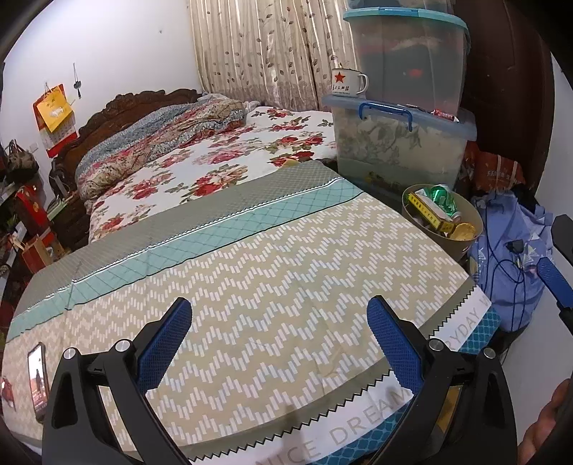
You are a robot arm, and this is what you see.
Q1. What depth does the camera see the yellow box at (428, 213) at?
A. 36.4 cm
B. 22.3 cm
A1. A.

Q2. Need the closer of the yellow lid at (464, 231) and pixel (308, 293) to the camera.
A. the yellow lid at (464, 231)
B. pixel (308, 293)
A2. B.

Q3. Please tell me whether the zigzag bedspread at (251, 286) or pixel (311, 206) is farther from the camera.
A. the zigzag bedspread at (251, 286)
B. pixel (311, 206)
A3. B.

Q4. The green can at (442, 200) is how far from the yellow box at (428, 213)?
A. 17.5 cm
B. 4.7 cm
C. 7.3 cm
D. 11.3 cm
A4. D.

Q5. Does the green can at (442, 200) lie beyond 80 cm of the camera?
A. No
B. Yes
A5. A.

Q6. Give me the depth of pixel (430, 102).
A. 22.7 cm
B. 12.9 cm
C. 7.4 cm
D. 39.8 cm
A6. D.

